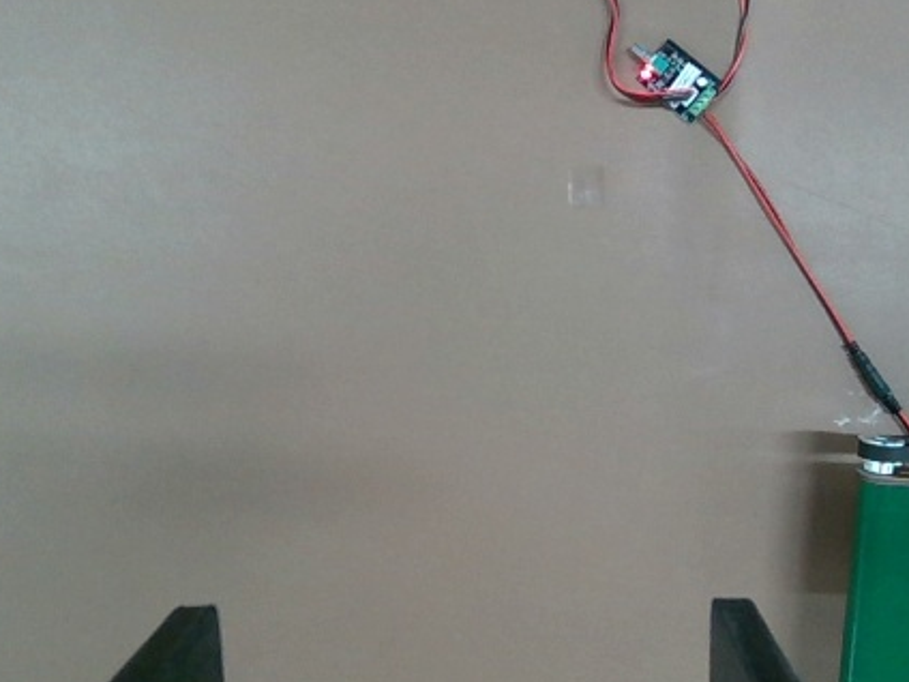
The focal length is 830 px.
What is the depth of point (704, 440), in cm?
58.9
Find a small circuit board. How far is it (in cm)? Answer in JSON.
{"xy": [672, 71], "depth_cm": 56.2}
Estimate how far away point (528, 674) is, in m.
0.60
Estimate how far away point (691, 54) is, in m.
0.57
